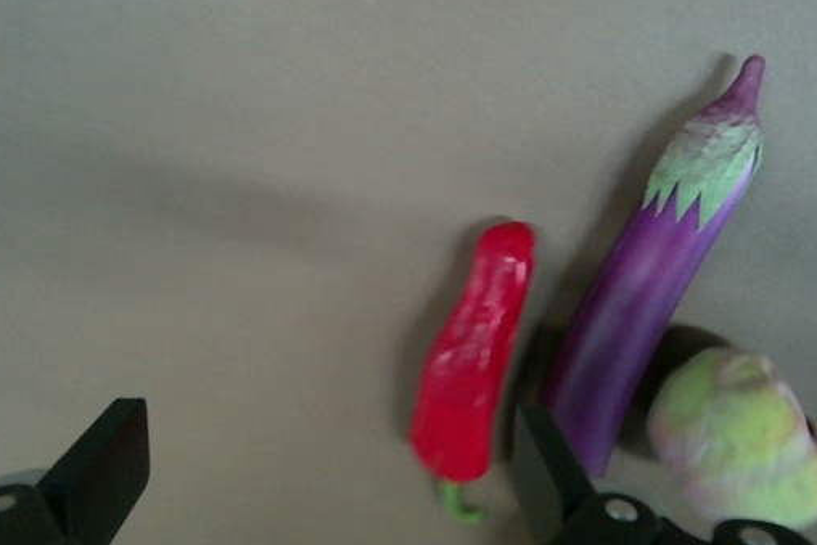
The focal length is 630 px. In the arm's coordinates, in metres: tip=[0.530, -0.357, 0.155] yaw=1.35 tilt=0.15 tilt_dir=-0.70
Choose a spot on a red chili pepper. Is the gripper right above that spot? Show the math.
Red chili pepper: at (460, 381)
Where the gripper would land: (372, 258)
Error right in the picture ≈ 0.043 m
Error up in the picture ≈ -0.050 m
Picture right, in the arm's axes = (cos(yaw), sin(yaw)) = (cos(1.35), sin(1.35)) = (0.219, 0.976)
Picture up, in the arm's axes = (-sin(yaw), cos(yaw)) = (-0.976, 0.219)
Move = error right * picture right + error up * picture up = 0.043 * (0.219, 0.976) + (-0.050) * (-0.976, 0.219) = (0.058, 0.031) m
Target = tip + move = (0.530, -0.357) + (0.058, 0.031) = (0.588, -0.326) m
Distance to move = sqrt(0.058^2 + 0.031^2) = 0.066 m
Lined up (within 0.02 m)? 0.066 >= 0.02, so no
